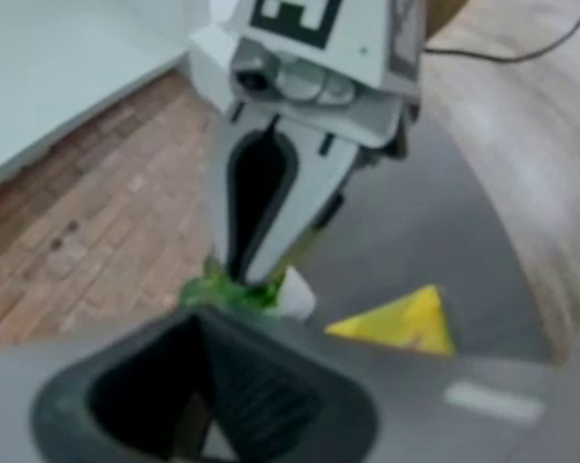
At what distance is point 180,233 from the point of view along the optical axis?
89.6cm

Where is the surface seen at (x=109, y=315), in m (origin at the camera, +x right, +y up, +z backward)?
(-0.434, -0.236, -0.638)

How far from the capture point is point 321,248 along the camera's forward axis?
62.5 cm

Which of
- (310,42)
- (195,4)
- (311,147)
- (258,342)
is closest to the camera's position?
(258,342)

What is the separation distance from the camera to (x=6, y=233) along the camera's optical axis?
1.552 ft

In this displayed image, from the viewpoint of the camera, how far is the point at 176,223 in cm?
89.6

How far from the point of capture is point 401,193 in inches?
22.04

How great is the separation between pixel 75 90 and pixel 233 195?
802 mm

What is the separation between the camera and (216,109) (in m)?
1.314

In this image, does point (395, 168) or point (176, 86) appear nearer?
point (395, 168)

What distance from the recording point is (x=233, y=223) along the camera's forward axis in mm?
176

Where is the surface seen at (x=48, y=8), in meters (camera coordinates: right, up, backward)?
(-0.822, 0.791, -0.575)

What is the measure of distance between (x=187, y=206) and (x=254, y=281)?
860 millimetres

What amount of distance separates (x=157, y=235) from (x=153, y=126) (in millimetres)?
448

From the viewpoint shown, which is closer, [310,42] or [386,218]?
[310,42]

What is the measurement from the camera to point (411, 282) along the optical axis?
438 mm

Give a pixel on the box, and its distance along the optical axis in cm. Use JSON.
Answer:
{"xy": [397, 321], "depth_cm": 39.0}

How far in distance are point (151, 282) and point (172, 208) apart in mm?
269
